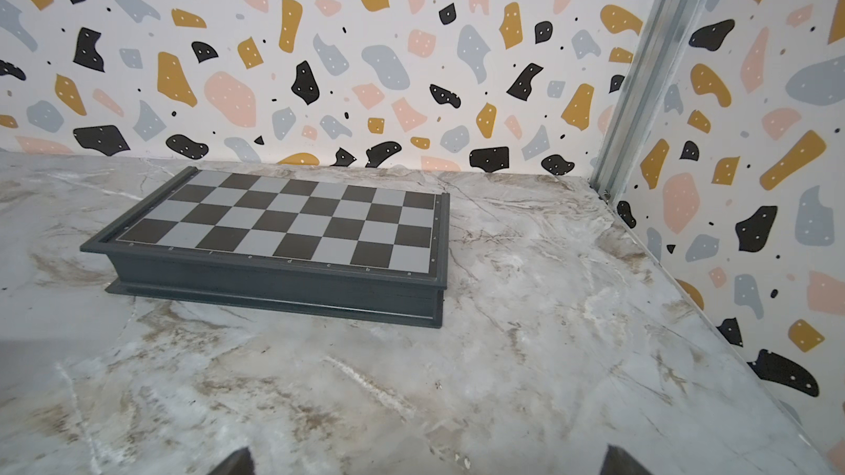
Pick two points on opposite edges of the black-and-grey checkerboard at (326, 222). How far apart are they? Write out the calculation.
Actual size ~ 22.5 cm
Opposite edges: (154, 205), (436, 234)
Size in pixels = sqrt((436 - 154)**2 + (234 - 205)**2) = 283 px
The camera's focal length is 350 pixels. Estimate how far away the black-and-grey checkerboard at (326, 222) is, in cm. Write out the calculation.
Distance from the camera = focal length * actual size / size in pixels = 350 * 22.5 / 283 = 27.8 cm
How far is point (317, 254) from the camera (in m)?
0.25
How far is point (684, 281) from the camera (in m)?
0.39
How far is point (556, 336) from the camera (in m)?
0.26
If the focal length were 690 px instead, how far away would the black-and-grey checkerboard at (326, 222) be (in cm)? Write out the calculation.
Distance from the camera = focal length * actual size / size in pixels = 690 * 22.5 / 283 = 54.9 cm
